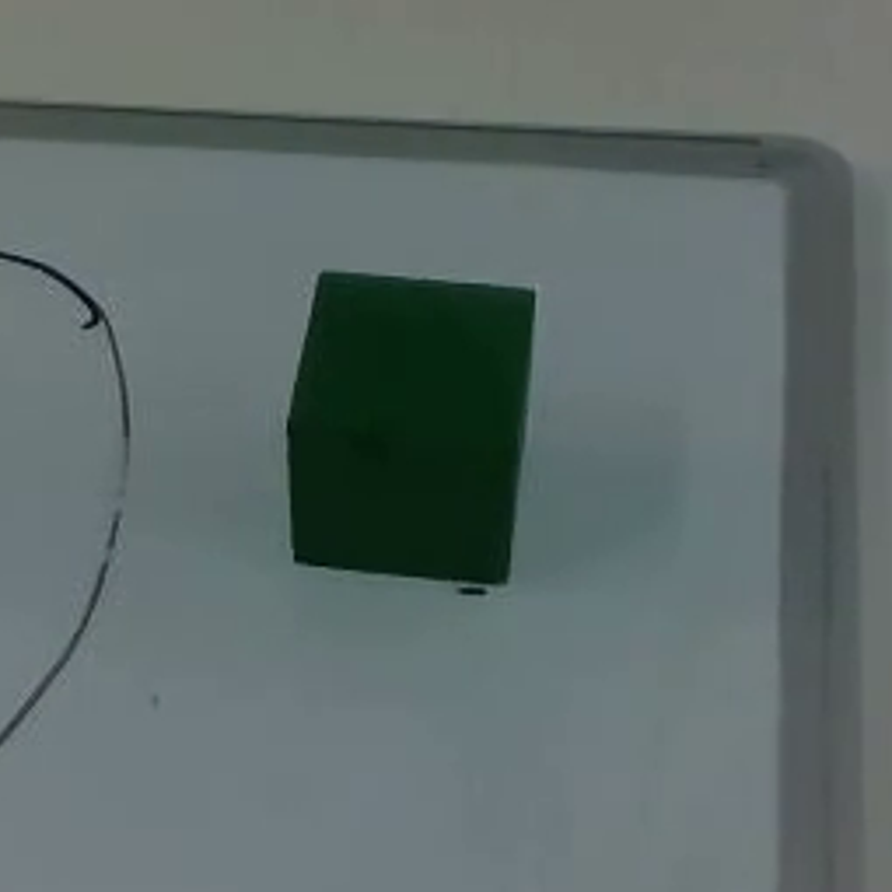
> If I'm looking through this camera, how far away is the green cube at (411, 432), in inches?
18
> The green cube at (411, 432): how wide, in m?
0.05
